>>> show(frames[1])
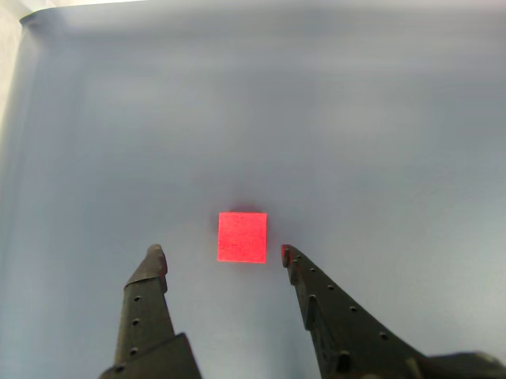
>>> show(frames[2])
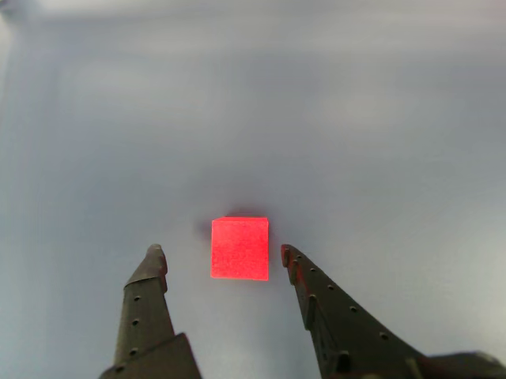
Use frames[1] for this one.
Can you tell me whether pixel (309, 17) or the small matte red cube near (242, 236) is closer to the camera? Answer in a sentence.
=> The small matte red cube near (242, 236) sits closer.
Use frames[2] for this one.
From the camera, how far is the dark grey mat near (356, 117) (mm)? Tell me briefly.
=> Somewhere near 160 mm.
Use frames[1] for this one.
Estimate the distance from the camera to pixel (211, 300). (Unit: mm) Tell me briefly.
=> 160 mm or so.
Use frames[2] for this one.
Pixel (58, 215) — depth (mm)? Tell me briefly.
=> Maybe 166 mm.
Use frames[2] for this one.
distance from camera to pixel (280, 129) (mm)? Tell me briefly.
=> 163 mm from the camera.
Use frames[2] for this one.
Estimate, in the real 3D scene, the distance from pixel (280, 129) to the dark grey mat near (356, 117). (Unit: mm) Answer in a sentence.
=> My estimate is 63 mm.
